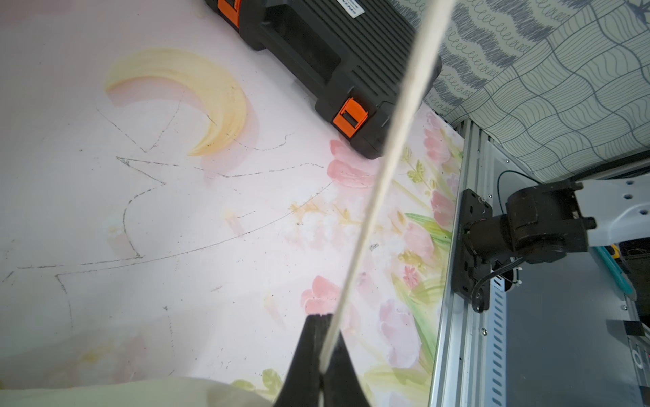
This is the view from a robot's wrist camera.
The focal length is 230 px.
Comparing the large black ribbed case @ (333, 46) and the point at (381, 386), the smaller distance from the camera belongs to the point at (381, 386).
